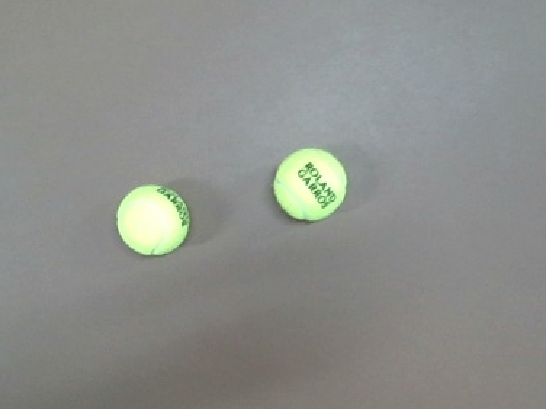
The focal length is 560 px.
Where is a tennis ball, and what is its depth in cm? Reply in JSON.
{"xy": [310, 186], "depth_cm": 51.5}
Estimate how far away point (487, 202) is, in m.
0.575
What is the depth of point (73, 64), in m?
0.552
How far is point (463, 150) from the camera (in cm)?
56.7
